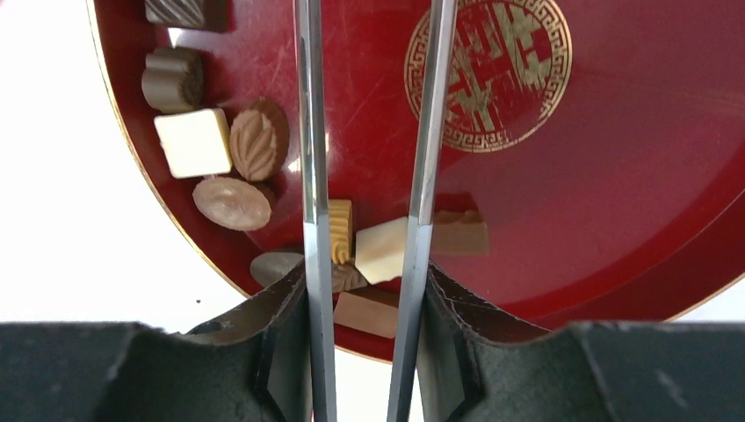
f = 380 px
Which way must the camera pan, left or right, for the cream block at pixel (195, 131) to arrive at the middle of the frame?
left
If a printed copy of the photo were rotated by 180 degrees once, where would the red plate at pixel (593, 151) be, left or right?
left
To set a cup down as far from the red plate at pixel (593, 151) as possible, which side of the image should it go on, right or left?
left
